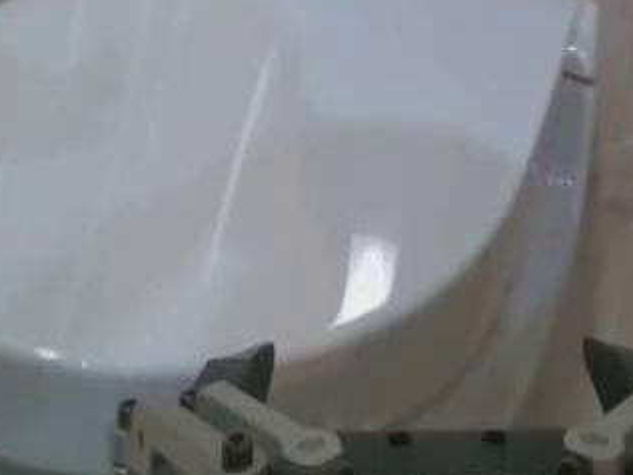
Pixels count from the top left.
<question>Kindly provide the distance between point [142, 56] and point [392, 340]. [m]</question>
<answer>It's about 0.234 m.</answer>
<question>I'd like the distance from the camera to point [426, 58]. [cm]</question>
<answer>It's roughly 46.2 cm from the lens.</answer>
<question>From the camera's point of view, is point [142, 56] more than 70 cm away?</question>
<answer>No</answer>
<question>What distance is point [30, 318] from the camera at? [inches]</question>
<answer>It's 10.5 in away.</answer>
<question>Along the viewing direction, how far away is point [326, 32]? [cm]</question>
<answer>Estimated at 46.7 cm.</answer>
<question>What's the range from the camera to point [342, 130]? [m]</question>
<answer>That's 0.401 m.</answer>
